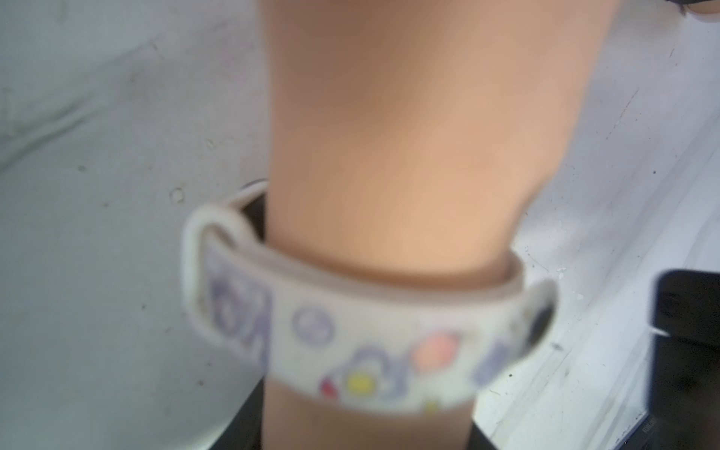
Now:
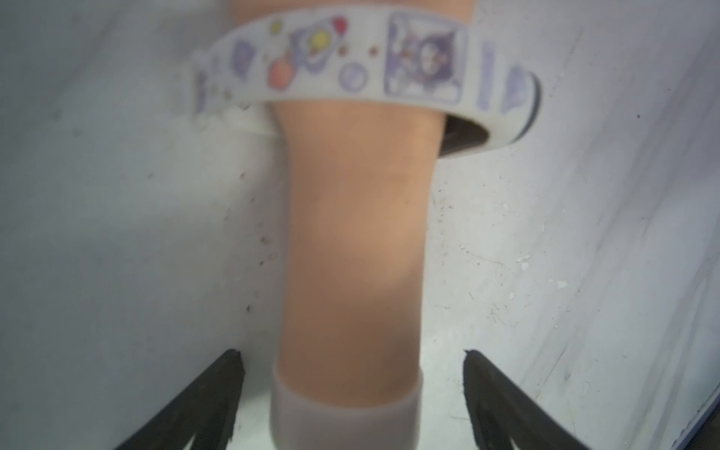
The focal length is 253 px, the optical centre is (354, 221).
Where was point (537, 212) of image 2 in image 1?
[578, 233]
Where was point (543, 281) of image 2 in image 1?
[569, 291]
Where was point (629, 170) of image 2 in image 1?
[639, 215]
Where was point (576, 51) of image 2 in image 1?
[629, 109]
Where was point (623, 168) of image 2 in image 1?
[636, 212]
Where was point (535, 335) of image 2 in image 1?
[554, 334]
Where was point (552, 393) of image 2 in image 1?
[555, 385]
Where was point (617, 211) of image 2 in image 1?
[625, 246]
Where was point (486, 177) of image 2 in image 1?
[553, 196]
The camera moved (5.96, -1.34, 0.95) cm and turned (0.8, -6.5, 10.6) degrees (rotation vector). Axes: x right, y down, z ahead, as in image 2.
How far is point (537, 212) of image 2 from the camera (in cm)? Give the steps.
In image 1: (578, 233)
Lens distortion: small
Corrected for the turn = (578, 233) rotated by (-0.8, 6.5, -10.6) degrees = (633, 189)
Shift in x = 633 − 537 = 96 px
Pixels from centre = 633 − 354 = 279 px
Depth = (focal length × move right − pixels from centre × move ahead) ÷ shift = (253 × 5.96 − 279 × 0.95) ÷ 96 = (1507.88 − 265.05) ÷ 96 = 1242.83 ÷ 96 = 12.9 cm
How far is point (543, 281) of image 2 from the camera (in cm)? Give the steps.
In image 1: (569, 291)
Lens distortion: small
Corrected for the turn = (569, 291) rotated by (-0.8, 6.5, -10.6) degrees = (636, 255)
Shift in x = 636 − 543 = 93 px
Pixels from centre = 636 − 354 = 282 px
Depth = (focal length × move right − pixels from centre × move ahead) ÷ shift = (253 × 5.96 − 282 × 0.95) ÷ 93 = (1507.88 − 267.9) ÷ 93 = 1239.98 ÷ 93 = 13.3 cm
